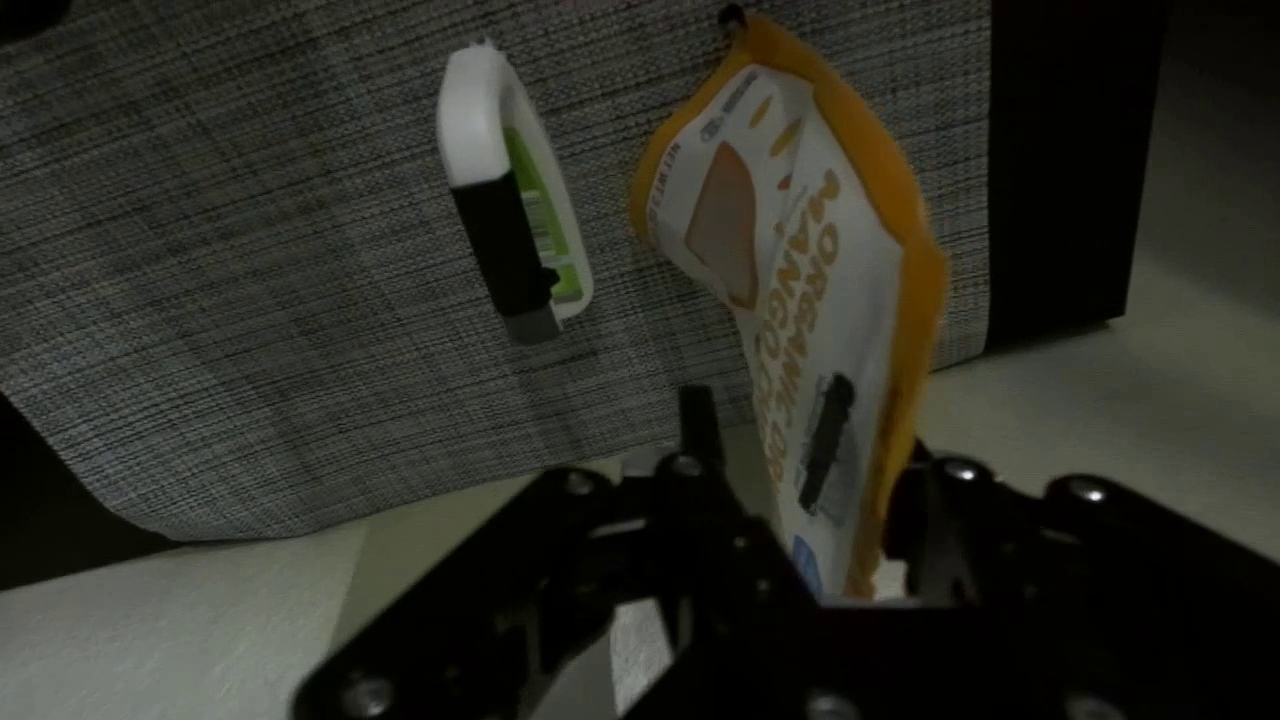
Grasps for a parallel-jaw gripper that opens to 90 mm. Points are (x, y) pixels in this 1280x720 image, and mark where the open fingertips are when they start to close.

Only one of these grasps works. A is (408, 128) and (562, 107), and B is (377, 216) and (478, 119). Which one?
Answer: A

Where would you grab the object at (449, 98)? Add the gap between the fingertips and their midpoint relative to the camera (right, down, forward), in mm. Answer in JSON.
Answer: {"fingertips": [[457, 229], [576, 203]], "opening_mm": 45, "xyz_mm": [-46, -53, 264]}

